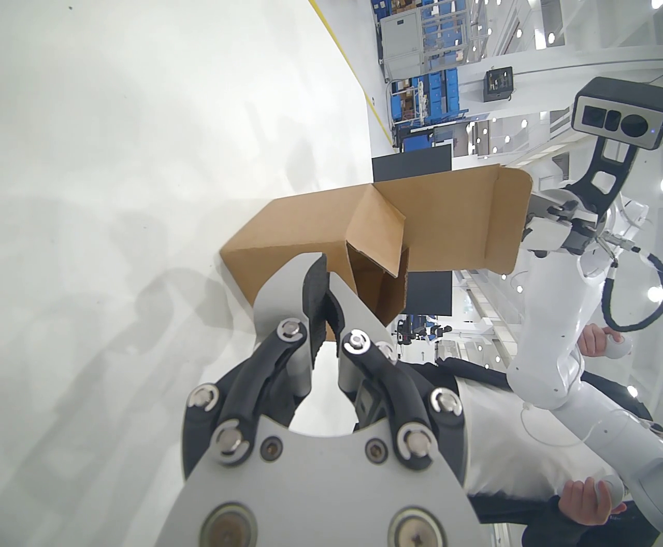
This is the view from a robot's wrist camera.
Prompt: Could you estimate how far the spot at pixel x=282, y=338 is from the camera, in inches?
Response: 3 inches

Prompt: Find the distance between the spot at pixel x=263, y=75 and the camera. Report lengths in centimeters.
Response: 20 centimeters

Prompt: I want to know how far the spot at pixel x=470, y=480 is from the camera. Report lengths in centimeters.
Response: 59 centimeters

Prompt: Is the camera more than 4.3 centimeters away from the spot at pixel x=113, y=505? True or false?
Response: True

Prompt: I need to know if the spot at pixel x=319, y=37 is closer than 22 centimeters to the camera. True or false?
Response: False

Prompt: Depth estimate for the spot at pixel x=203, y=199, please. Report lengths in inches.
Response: 6 inches

